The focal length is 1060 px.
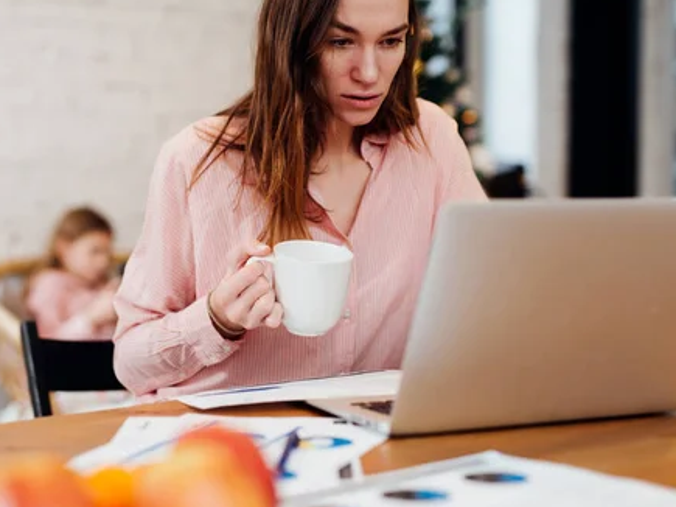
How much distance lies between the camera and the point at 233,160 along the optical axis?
1454 mm

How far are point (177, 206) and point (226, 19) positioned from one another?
2243mm

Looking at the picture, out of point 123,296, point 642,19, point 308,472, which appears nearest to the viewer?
point 308,472

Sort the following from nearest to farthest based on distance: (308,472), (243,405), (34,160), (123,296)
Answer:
(308,472) → (243,405) → (123,296) → (34,160)

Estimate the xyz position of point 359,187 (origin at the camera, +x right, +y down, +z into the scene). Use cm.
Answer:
(3, -10, 153)

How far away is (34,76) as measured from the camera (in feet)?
10.4

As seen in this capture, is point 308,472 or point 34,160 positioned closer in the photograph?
point 308,472

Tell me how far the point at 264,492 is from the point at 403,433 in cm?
46

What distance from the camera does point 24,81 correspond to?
3151mm

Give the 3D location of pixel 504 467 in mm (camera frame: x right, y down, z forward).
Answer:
(124, 159, 795)

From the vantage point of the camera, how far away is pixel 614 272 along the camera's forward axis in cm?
91

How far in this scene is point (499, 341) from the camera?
2.96 ft

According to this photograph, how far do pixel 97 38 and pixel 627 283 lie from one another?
2.65 metres

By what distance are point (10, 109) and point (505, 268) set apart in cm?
257

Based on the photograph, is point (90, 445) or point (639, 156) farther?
point (639, 156)

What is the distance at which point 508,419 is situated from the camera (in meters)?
0.95

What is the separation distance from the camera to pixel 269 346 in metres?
1.39

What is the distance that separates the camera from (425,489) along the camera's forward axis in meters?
0.73

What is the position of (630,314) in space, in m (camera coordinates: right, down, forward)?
(0.26, 0.05, 0.95)

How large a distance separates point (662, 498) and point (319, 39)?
0.82m

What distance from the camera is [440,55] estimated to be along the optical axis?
3.81 meters

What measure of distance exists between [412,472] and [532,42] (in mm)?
4030
